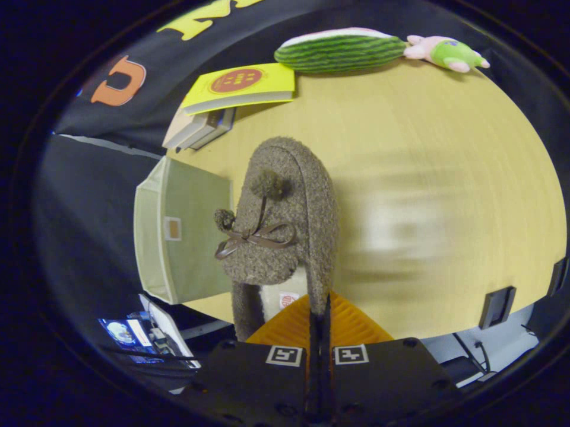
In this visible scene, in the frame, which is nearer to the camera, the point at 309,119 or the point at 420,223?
the point at 420,223

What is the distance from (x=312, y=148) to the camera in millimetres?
313

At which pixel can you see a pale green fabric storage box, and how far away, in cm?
(187, 237), 29.1 cm

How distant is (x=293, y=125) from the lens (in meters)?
0.350

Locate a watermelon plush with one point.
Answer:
(339, 50)

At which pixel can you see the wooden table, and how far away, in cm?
(437, 148), 19.5 cm

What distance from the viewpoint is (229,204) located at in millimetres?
394

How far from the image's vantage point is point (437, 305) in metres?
0.166

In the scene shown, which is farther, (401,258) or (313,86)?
(313,86)

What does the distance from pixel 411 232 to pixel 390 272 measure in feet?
0.222

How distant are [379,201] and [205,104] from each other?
435 millimetres

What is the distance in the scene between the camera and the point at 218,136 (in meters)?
0.492

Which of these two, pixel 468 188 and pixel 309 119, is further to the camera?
pixel 309 119

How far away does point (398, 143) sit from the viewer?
23.2 centimetres

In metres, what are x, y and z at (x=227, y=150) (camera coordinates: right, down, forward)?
(-0.154, -0.183, 0.452)

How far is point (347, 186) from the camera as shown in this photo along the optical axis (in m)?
0.268

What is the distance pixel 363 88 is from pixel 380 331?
0.431 meters

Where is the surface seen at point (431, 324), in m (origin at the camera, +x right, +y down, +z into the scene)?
(0.197, 0.184, 0.163)

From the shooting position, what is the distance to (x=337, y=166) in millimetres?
281

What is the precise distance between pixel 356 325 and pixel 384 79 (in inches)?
18.05

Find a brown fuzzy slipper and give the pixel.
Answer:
(282,207)
